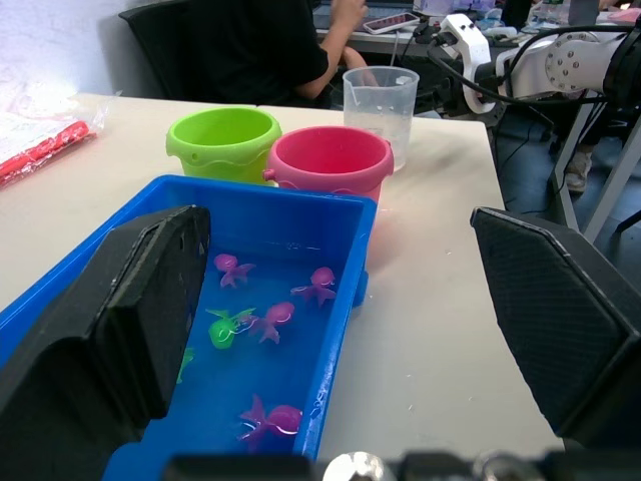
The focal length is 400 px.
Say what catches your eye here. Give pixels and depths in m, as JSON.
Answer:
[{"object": "cup", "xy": [381, 111], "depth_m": 0.445}]

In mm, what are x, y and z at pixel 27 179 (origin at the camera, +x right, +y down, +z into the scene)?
(-385, -81, 515)

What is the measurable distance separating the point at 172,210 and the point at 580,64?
442mm

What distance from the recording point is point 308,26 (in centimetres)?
89.7

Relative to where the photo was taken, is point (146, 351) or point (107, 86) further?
point (107, 86)

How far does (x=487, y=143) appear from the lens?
0.538 meters

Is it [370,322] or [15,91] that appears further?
[15,91]

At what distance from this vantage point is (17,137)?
558 mm

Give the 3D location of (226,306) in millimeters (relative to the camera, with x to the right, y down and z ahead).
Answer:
(-72, 51, 308)

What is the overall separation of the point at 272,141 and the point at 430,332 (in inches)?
8.99

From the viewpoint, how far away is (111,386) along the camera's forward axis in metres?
0.060

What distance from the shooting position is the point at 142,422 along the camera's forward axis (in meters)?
0.069

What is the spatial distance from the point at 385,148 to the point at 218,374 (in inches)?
9.36

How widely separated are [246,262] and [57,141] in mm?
399

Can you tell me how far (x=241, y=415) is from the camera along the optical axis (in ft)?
0.773

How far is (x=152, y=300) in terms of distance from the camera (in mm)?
63

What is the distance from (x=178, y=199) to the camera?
0.344 meters

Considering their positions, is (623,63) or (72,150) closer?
(623,63)
